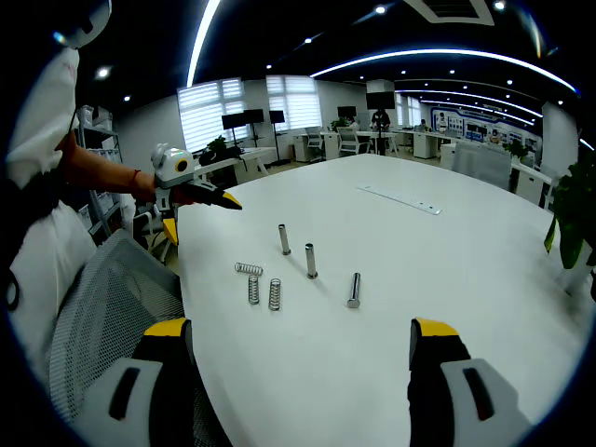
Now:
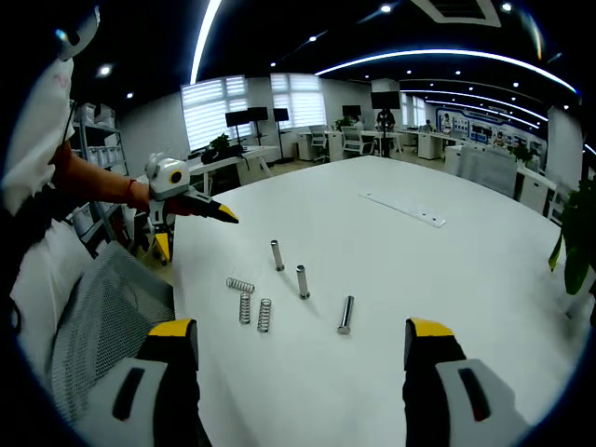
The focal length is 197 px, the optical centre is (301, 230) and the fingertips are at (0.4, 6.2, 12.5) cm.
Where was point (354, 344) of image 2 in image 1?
[362, 318]
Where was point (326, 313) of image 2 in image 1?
[334, 290]
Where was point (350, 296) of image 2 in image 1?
[356, 273]
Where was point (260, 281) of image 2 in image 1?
[267, 264]
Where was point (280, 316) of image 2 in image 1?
[289, 295]
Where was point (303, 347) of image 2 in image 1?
[313, 322]
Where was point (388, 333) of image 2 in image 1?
[395, 307]
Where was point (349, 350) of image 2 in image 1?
[358, 325]
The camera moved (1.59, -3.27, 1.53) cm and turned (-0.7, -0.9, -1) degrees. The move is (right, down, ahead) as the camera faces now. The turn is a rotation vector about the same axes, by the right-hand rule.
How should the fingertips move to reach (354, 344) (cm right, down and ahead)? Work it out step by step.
Match in image 1: (362, 318)
Lens distortion: too large to triangulate
Depth ≈ 21.1 cm
Right of the camera ≈ 6.6 cm
Down from the camera ≈ 14.3 cm
From the fingertips = (right, down, depth) − fingertips = (6.6, 14.3, 21.1) − (0.4, 6.2, 12.5) = (6.2, 8.1, 8.6) cm
Between the fingers? no
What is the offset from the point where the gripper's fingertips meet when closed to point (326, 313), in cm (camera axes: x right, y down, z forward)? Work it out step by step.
Match in image 1: (334, 290)
Lens distortion: too large to triangulate
Depth ≈ 26.0 cm
Right of the camera ≈ 3.5 cm
Down from the camera ≈ 11.7 cm
From the fingertips = (right, down, depth) − fingertips = (3.5, 11.7, 26.0) − (0.4, 6.2, 12.5) = (3.1, 5.5, 13.5) cm
Between the fingers? no
